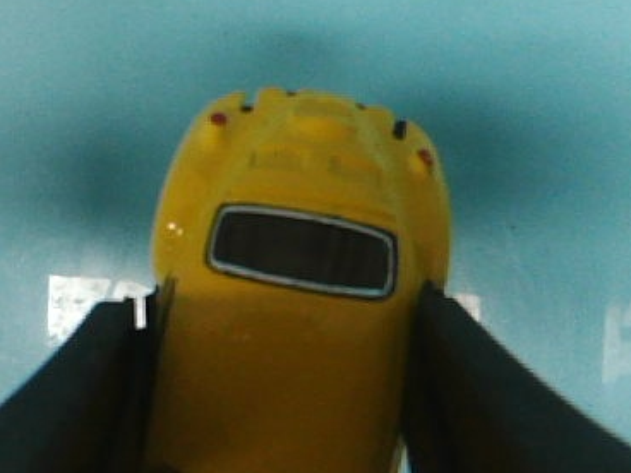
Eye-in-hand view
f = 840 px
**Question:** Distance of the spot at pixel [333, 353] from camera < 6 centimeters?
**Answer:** no

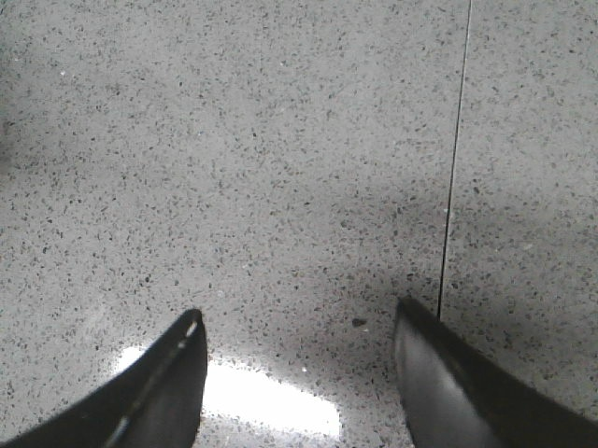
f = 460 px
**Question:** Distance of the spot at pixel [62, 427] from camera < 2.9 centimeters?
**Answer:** no

